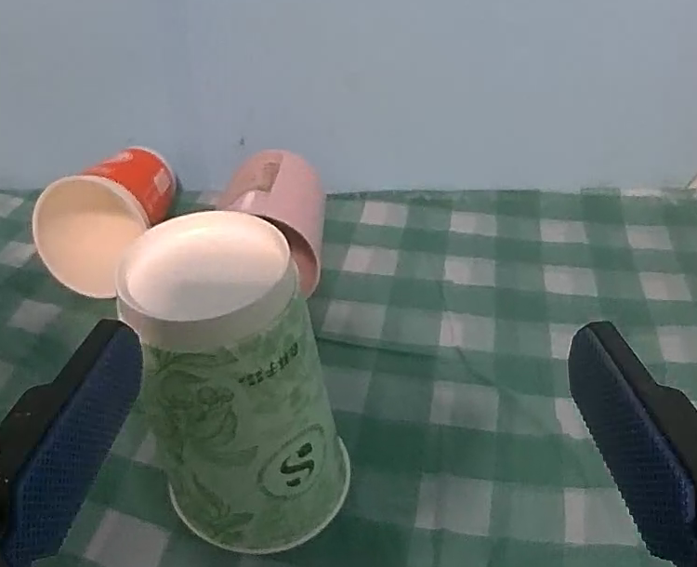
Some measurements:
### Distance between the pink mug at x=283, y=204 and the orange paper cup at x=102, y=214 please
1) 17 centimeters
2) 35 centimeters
1) 17 centimeters

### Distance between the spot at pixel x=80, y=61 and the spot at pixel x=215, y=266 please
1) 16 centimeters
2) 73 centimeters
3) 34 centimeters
3) 34 centimeters

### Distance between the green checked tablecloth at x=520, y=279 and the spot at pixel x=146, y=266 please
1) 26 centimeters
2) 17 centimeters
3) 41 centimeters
1) 26 centimeters

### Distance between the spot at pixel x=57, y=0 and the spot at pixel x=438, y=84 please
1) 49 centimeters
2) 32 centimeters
2) 32 centimeters

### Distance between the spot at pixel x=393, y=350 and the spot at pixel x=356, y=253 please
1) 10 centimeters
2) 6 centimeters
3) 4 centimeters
1) 10 centimeters

